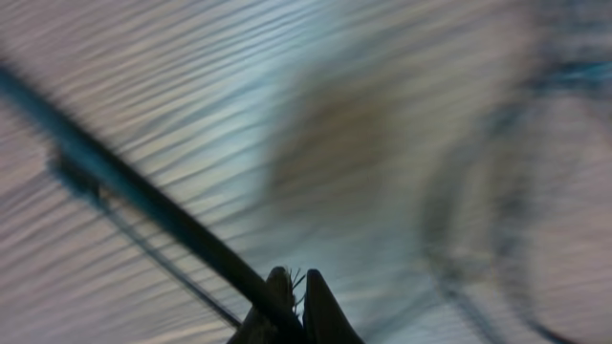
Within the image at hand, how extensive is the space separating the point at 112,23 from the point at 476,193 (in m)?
0.198

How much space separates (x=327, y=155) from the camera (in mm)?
157

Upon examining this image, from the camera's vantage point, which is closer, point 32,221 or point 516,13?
point 516,13

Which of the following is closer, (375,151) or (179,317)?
(375,151)

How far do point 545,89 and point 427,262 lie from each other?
4.11 inches

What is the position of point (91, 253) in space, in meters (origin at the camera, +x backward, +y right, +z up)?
(-0.174, -0.120, -0.047)

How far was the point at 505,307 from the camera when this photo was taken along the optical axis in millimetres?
178

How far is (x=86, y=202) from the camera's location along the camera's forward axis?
166 mm

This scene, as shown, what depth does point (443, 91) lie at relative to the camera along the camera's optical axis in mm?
148

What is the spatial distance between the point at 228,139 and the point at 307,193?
4.9 cm

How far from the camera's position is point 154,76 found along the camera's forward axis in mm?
149

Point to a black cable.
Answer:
(143, 195)

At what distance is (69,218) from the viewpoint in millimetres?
169

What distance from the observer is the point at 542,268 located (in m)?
0.172

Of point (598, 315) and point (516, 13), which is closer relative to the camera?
point (516, 13)

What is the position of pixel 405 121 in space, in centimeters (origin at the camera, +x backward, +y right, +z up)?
(-15.2, 5.0, 2.4)

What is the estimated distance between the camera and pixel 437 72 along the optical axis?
146 mm

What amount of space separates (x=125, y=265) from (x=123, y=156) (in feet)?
0.210
